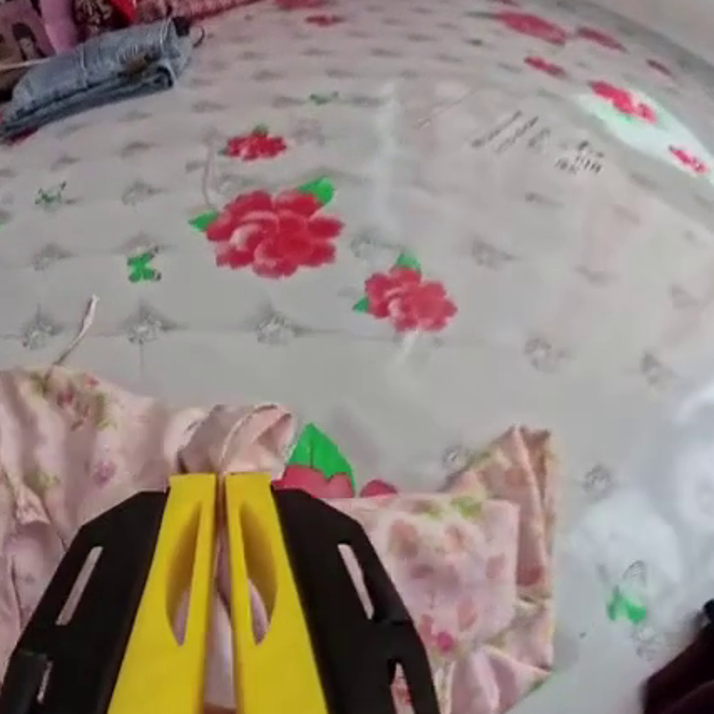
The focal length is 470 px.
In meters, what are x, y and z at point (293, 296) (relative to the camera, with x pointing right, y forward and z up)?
(-0.057, 0.444, 0.057)

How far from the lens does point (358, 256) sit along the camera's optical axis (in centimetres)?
48.3

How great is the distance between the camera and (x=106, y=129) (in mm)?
667

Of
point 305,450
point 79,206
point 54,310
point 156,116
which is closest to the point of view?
point 305,450

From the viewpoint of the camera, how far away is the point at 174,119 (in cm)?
67.0

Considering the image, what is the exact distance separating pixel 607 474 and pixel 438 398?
0.15m

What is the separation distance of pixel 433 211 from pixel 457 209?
0.093ft

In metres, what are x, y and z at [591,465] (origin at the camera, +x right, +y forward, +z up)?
(0.194, 0.366, -0.074)

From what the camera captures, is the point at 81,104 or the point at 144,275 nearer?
the point at 144,275

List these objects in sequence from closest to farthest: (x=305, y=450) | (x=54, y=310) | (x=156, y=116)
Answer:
(x=305, y=450) → (x=54, y=310) → (x=156, y=116)

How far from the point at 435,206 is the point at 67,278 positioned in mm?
415

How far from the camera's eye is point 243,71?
30.87 inches

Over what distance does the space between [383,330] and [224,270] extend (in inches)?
6.64

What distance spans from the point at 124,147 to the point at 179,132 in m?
0.08

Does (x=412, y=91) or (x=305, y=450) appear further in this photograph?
(x=412, y=91)

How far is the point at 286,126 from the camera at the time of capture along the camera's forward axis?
647 mm

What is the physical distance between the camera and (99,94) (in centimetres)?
71.5

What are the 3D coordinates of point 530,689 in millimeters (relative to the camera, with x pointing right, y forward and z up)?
(131, 256, -200)

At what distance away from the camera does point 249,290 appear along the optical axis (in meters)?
0.45

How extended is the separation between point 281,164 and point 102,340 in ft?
1.06

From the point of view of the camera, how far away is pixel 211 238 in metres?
0.49

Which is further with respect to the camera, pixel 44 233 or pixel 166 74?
pixel 166 74

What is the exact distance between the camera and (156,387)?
0.37 meters
